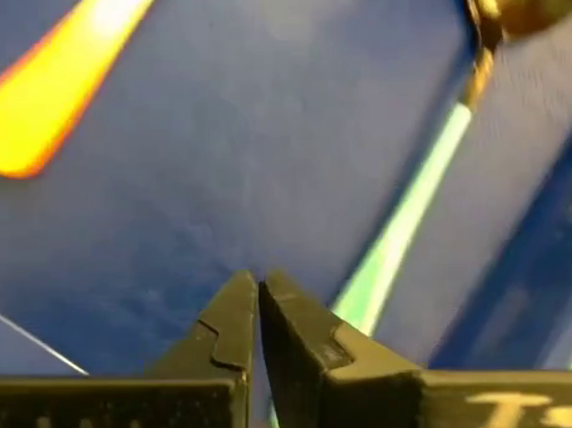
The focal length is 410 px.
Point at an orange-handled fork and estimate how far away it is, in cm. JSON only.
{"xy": [16, 120], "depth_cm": 11.3}
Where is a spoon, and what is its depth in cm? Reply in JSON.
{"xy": [507, 20], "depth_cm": 12.8}
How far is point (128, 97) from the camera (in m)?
0.12
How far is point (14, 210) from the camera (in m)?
0.11
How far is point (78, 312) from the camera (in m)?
0.11
